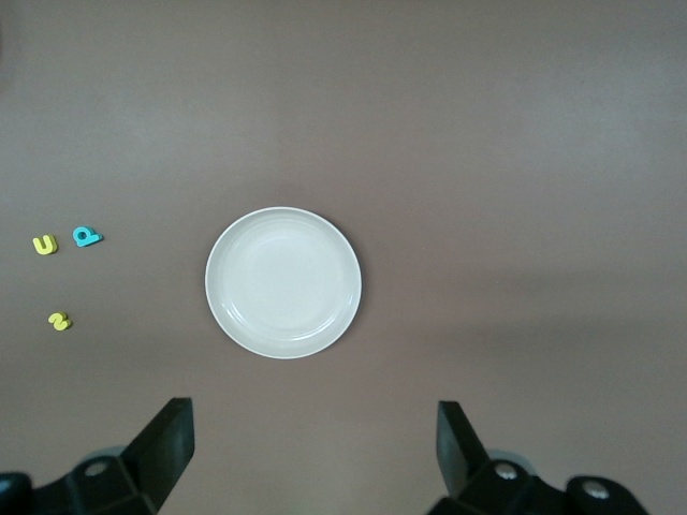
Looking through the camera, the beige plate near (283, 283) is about 54.8cm away.
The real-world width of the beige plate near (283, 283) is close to 20.0cm.
